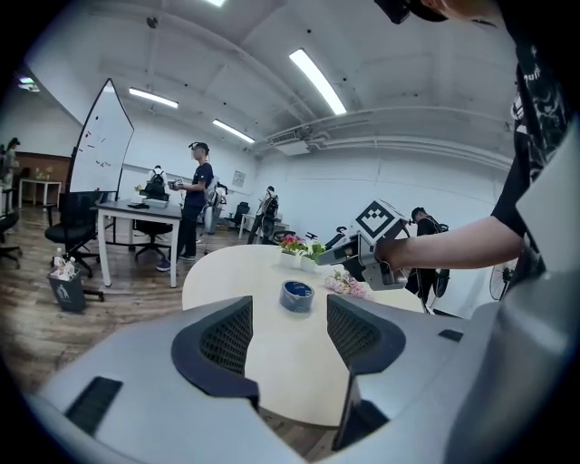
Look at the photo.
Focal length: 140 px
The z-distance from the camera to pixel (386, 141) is 2098 mm.
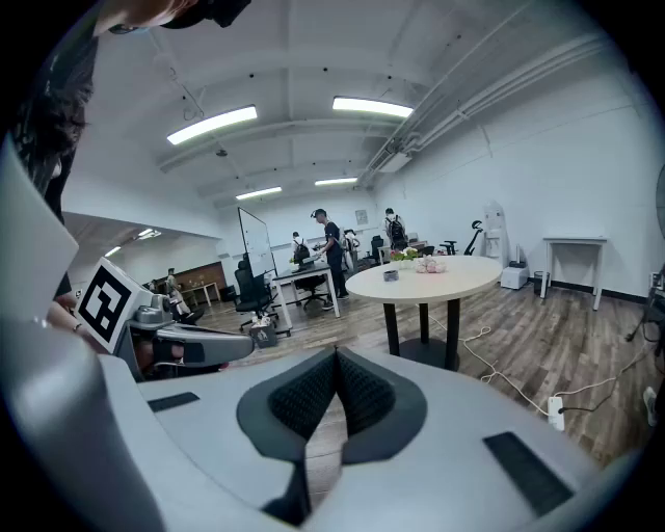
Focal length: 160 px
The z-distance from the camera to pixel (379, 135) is 2998 mm.
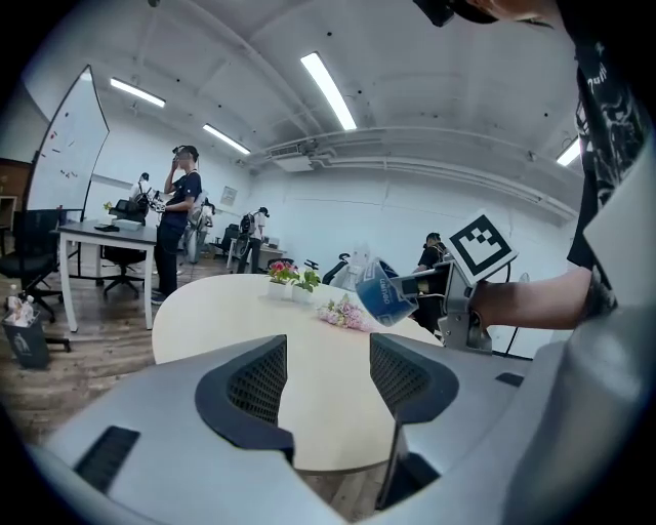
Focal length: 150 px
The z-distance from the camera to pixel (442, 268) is 166 mm.
